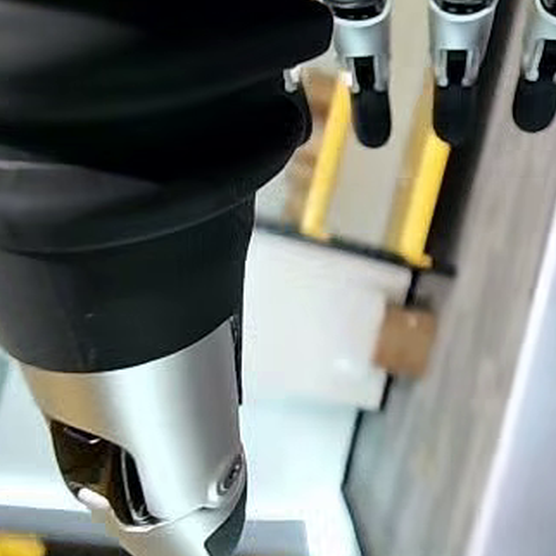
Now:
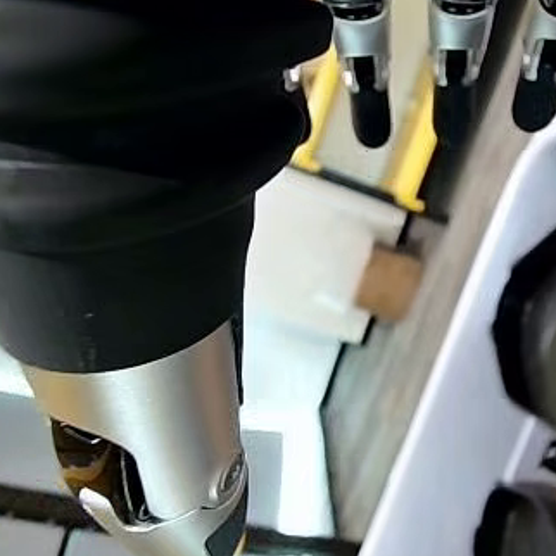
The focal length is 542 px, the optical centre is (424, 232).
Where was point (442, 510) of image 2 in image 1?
[552, 438]
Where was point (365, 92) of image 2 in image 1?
on the gripper
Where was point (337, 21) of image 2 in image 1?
on the gripper
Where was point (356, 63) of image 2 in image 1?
on the gripper
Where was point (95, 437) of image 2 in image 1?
on the gripper
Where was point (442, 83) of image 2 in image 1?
on the gripper
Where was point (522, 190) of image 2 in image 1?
out of view
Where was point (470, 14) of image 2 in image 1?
on the gripper
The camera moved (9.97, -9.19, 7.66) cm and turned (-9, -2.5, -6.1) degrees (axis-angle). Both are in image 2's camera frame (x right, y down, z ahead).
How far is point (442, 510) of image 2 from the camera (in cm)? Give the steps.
Match in image 1: (552, 438)
Lens distortion: small
Corrected for the turn = (552, 438) rotated by (9, 2.5, 6.1) degrees = (553, 360)
Shift in y = 360 - 510 = -150 px
Pixels from centre = 360 - 232 = 128 px
Depth = (focal length × move down - pixels from centre × move ahead) / shift = (542 × (-9.19) - 128 × 7.66) / (-150) = (-4980.98 - 980.48) / (-150) = -5961.46 / (-150) = 39.7 cm
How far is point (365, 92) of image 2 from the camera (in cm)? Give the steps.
Match in image 1: it moves with the camera, so can't triangulate
Depth ≈ 16.7 cm
